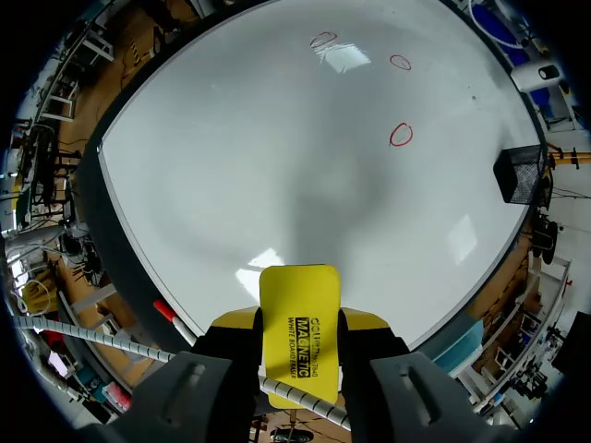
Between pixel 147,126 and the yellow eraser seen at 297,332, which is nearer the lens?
the yellow eraser seen at 297,332
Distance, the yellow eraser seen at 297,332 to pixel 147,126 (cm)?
29.9cm
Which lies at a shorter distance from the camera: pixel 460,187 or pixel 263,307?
pixel 263,307
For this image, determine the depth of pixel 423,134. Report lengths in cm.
17.9cm
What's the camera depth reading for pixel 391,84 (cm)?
17.1cm
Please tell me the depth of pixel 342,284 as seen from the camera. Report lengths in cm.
20.2cm
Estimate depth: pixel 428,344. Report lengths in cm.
22.1cm
